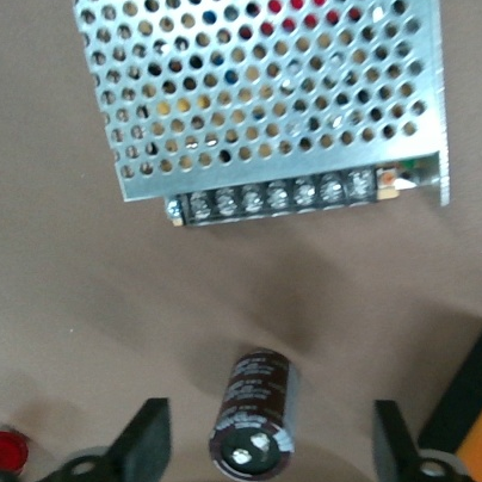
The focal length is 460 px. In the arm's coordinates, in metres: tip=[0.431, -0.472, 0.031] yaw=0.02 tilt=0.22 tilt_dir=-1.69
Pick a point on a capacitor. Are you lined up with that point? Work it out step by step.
Capacitor: pixel (257, 415)
Where the gripper would land: (270, 436)
Error right in the image: about -0.004 m
Error up in the image: about 0.013 m
Image right, in the arm's axes = (cos(yaw), sin(yaw)) = (cos(0.02), sin(0.02)) = (1.000, 0.020)
Image up, in the arm's axes = (-sin(yaw), cos(yaw)) = (-0.020, 1.000)
Move = error right * image right + error up * image up = -0.004 * (1.000, 0.020) + 0.013 * (-0.020, 1.000) = (-0.004, 0.013) m
Target = tip + move = (0.431, -0.472) + (-0.004, 0.013) = (0.427, -0.459) m
Length of the move = sqrt((-0.004)^2 + 0.013^2) = 0.014 m
Lined up (within 0.02 m)? 0.014 < 0.02, so yes
